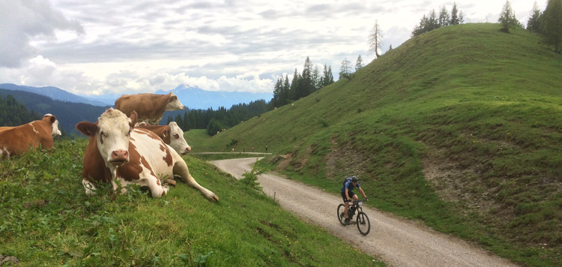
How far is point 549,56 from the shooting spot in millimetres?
56938

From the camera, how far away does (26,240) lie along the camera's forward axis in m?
4.71

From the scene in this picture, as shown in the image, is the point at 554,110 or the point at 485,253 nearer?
the point at 485,253

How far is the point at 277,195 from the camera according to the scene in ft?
80.5

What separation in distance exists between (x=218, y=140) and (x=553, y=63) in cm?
6574

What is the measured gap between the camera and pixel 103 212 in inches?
218

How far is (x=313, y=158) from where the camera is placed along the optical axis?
1378 inches

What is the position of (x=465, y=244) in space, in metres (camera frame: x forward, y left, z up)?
(15.34, -8.74, -5.23)

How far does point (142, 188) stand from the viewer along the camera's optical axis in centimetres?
699

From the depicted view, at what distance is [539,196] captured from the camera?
52.5 feet

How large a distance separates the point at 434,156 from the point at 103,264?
2487 centimetres

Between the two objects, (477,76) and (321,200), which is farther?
(477,76)

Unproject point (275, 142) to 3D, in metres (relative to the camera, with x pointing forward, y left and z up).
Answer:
(58.66, 1.02, -1.70)

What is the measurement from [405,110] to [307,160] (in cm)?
1280

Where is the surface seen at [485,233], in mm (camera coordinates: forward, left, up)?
(15672, -9914, -4839)

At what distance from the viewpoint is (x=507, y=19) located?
78062 mm

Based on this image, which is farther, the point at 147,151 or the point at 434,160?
the point at 434,160

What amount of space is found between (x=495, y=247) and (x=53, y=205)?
16.5m

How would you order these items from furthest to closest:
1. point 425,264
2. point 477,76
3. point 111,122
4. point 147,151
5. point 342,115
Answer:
point 342,115
point 477,76
point 425,264
point 147,151
point 111,122

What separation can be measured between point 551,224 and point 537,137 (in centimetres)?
847

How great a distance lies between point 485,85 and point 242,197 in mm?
40023

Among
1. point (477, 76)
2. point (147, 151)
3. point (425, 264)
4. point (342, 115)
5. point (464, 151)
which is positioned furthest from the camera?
point (342, 115)

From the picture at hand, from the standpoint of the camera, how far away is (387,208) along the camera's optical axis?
2123cm
